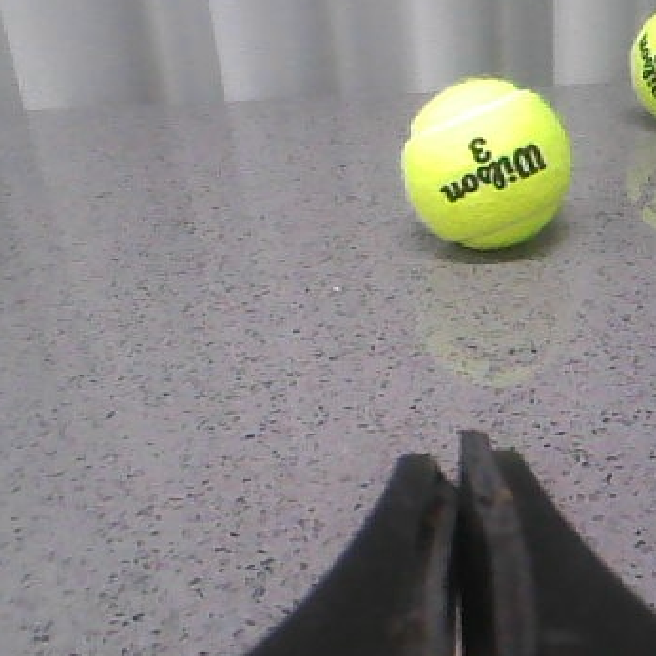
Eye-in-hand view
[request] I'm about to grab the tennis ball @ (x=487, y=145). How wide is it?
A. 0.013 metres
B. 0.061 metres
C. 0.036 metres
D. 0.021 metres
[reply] B
